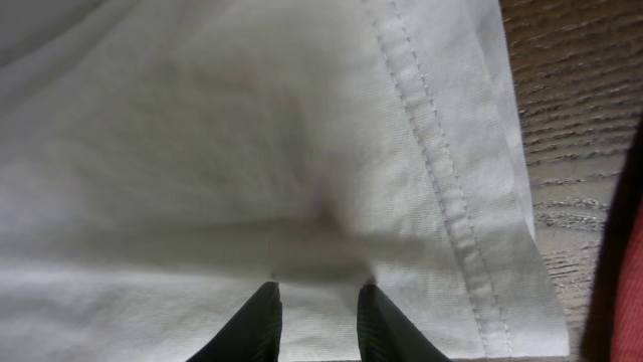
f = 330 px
**Relative to the TCP, is the cloth seen at (253, 141) off to the right?**
nope

**The cloth seen at (253, 141) is how far from the camera in m? Just the number.**
0.094

**I'm the arm. In my wrist camera, how far is the cloth seen at (253, 141) above or below where I'm pointing in m? Just the number. Positive means up.**
0.042

